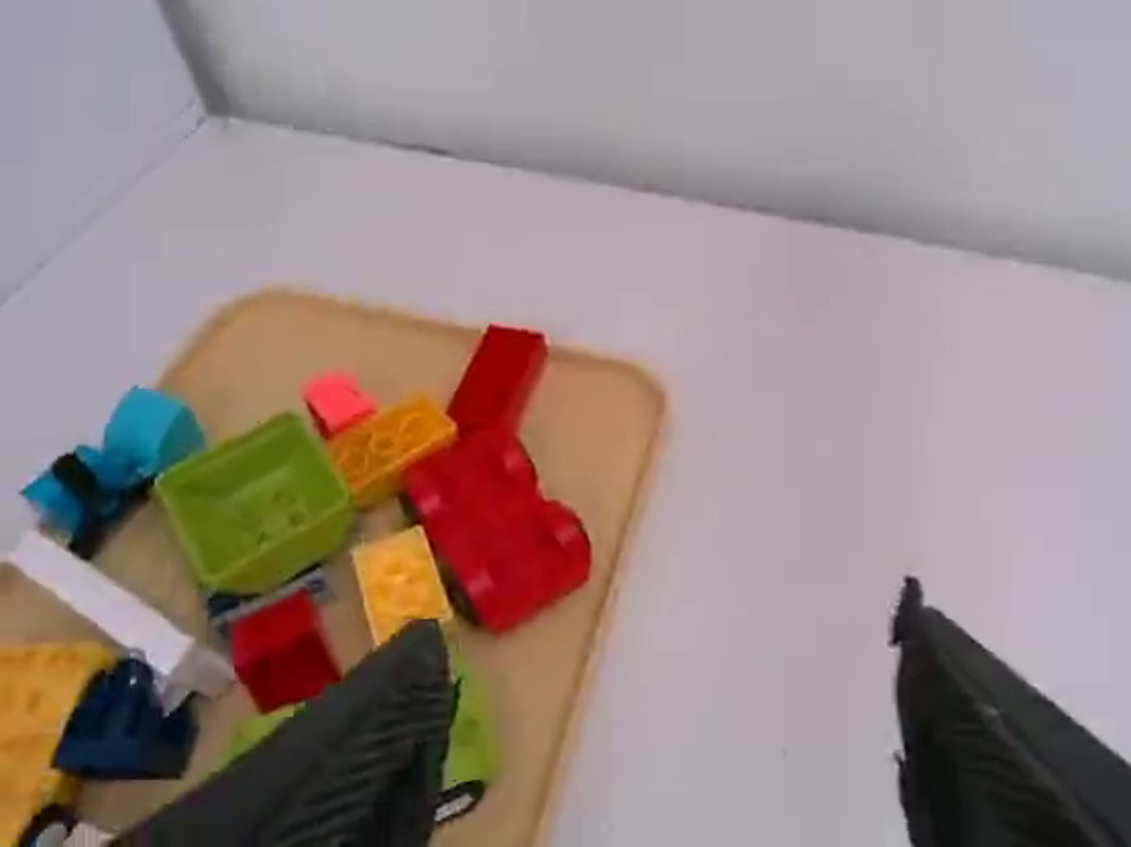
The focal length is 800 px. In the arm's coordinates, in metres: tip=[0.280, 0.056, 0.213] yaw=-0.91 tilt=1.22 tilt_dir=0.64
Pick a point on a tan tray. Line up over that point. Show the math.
Tan tray: pixel (604, 430)
Going straight down, the gripper lands: below the image
Gap right in the image ≈ -0.027 m
Gap up in the image ≈ 0.229 m
Image right, in the arm's axes = (cos(yaw), sin(yaw)) = (cos(-0.91), sin(-0.91)) = (0.614, -0.790)
Image up, in the arm's axes = (-sin(yaw), cos(yaw)) = (0.790, 0.614)
Move = gap right · image right + gap up · image up = -0.027 · (0.614, -0.790) + 0.229 · (0.790, 0.614) = (0.164, 0.162) m
Target = tip + move = (0.280, 0.056) + (0.164, 0.162) = (0.444, 0.218) m
Distance to move = √(0.164² + 0.162²) = 0.231 m
Already lined up (within 0.02 m)? 0.231 ≥ 0.02, so no
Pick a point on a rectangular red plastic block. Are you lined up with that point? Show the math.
Rectangular red plastic block: pixel (502, 379)
Going straight down, the gripper lands: below the image
Gap right in the image ≈ -0.080 m
Gap up in the image ≈ 0.244 m
Image right, in the arm's axes = (cos(yaw), sin(yaw)) = (cos(-0.91), sin(-0.91)) = (0.614, -0.790)
Image up, in the arm's axes = (-sin(yaw), cos(yaw)) = (0.790, 0.614)
Move = gap right · image right + gap up · image up = -0.080 · (0.614, -0.790) + 0.244 · (0.790, 0.614) = (0.144, 0.213) m
Target = tip + move = (0.280, 0.056) + (0.144, 0.213) = (0.424, 0.269) m
Distance to move = √(0.144² + 0.213²) = 0.257 m
Lined up (within 0.02 m)? 0.257 ≥ 0.02, so no
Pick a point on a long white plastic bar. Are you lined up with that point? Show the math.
Long white plastic bar: pixel (100, 603)
Going straight down, the gripper lands: below the image
Gap right in the image ≈ -0.219 m
Gap up in the image ≈ 0.108 m
Image right, in the arm's axes = (cos(yaw), sin(yaw)) = (cos(-0.91), sin(-0.91)) = (0.614, -0.790)
Image up, in the arm's axes = (-sin(yaw), cos(yaw)) = (0.790, 0.614)
Move = gap right · image right + gap up · image up = -0.219 · (0.614, -0.790) + 0.108 · (0.790, 0.614) = (-0.049, 0.239) m
Target = tip + move = (0.280, 0.056) + (-0.049, 0.239) = (0.231, 0.295) m
Distance to move = √((-0.049)² + 0.239²) = 0.244 m
Lined up (within 0.02 m)? 0.244 ≥ 0.02, so no
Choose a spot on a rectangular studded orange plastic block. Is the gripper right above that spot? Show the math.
Rectangular studded orange plastic block: pixel (390, 453)
Going straight down, the gripper lands: below the image
Gap right in the image ≈ -0.128 m
Gap up in the image ≈ 0.196 m
Image right, in the arm's axes = (cos(yaw), sin(yaw)) = (cos(-0.91), sin(-0.91)) = (0.614, -0.790)
Image up, in the arm's axes = (-sin(yaw), cos(yaw)) = (0.790, 0.614)
Move = gap right · image right + gap up · image up = -0.128 · (0.614, -0.790) + 0.196 · (0.790, 0.614) = (0.076, 0.221) m
Target = tip + move = (0.280, 0.056) + (0.076, 0.221) = (0.356, 0.277) m
Distance to move = √(0.076² + 0.221²) = 0.234 m
Lined up (within 0.02 m)? 0.234 ≥ 0.02, so no
